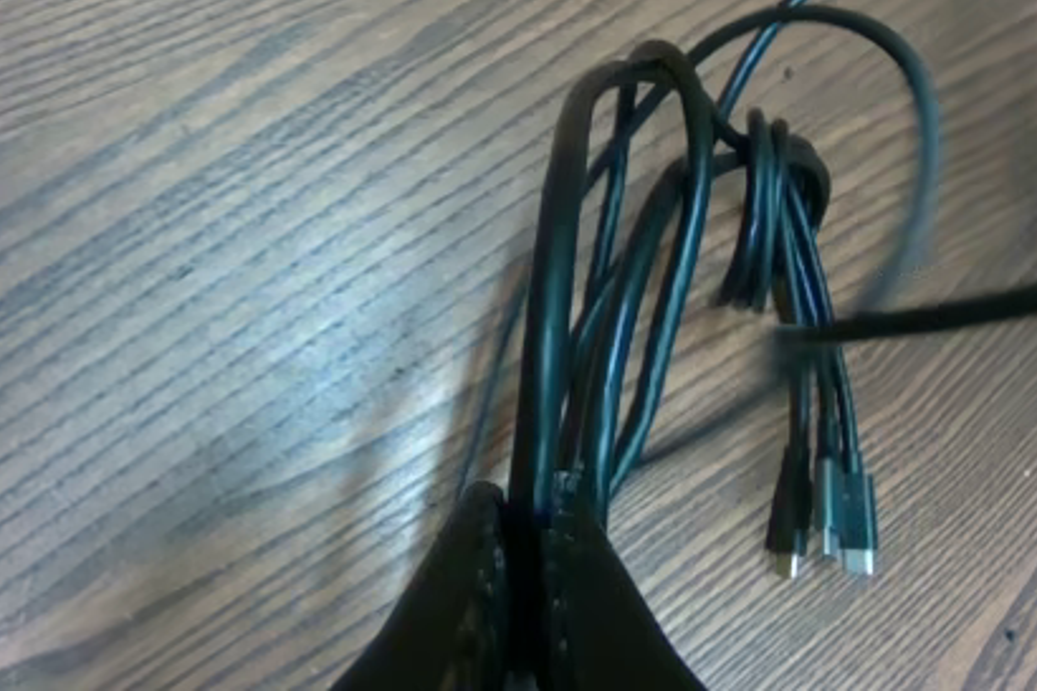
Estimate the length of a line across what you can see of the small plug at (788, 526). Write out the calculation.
Physical size ≈ 3.9 cm
Opposite edges: (782, 575), (798, 449)
Size in pixels = √((798 - 782)² + (575 - 449)²) = 127 px
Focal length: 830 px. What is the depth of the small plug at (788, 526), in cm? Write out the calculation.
Depth = focal length · physical size / size in pixels = 830 · 3.9 / 127 = 25.5 cm
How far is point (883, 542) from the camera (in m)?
0.271
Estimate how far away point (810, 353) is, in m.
0.285
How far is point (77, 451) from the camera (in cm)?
21.7
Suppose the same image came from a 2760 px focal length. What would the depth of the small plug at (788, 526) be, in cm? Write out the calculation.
Depth = focal length · physical size / size in pixels = 2760 · 3.9 / 127 = 84.8 cm
